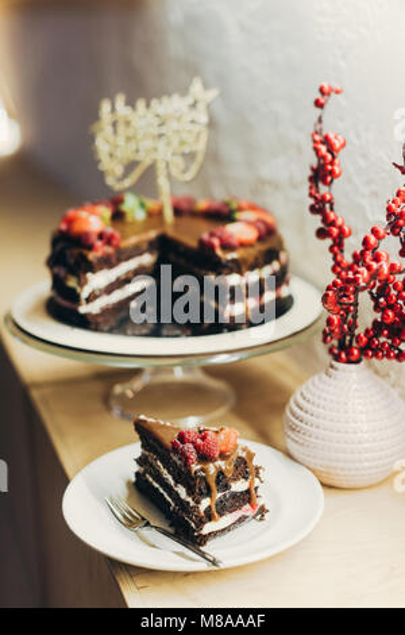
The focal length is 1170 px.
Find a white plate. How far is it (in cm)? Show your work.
Location: (164, 346)
Opposite edges: (20, 327), (317, 316)
Span in the image = √((317 − 20)² + (327 − 316)²) = 297 px
Physical span ≈ 28.4 cm
Distance from the camera = focal length × physical span ÷ span in the image = 1170 × 28.4 ÷ 297 = 111.9 cm
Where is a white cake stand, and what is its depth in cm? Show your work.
Location: (165, 354)
Opposite edges: (8, 330), (316, 330)
Span in the image = 316 − 8 = 308 px
Physical span ≈ 29.9 cm
Distance from the camera = focal length × physical span ÷ span in the image = 1170 × 29.9 ÷ 308 = 113.6 cm
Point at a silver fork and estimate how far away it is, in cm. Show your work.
Location: (143, 523)
Opposite edges: (104, 499), (220, 564)
Span in the image = √((220 − 104)² + (564 − 499)²) = 133 px
Physical span ≈ 10.8 cm
Distance from the camera = focal length × physical span ÷ span in the image = 1170 × 10.8 ÷ 133 = 95.0 cm
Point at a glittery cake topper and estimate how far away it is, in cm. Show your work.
Location: (153, 139)
Opposite edges: (99, 164), (218, 92)
Span in the image = √((218 − 99)² + (164 − 92)²) = 139 px
Physical span ≈ 14.8 cm
Distance from the camera = focal length × physical span ÷ span in the image = 1170 × 14.8 ÷ 139 = 124.6 cm
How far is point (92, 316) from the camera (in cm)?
118.2
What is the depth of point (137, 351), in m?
1.073
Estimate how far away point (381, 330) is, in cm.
97.2
